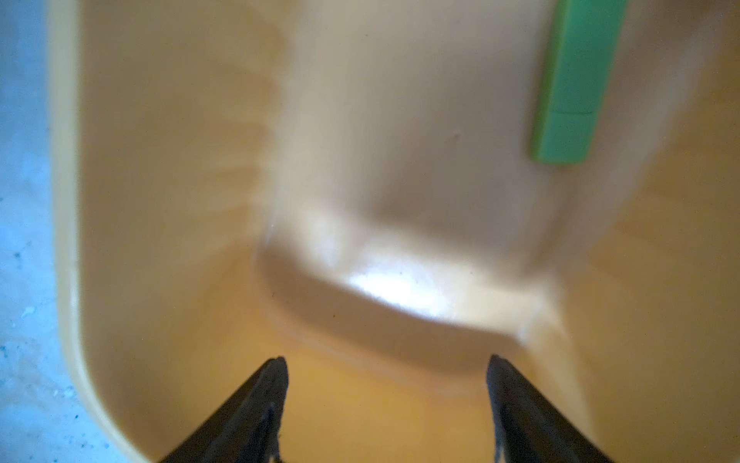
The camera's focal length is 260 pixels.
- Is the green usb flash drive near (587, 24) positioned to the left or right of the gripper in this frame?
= right
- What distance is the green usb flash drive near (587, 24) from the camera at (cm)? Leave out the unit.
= 9.0
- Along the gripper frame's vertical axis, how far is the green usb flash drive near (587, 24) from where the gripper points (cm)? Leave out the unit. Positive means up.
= 10.7
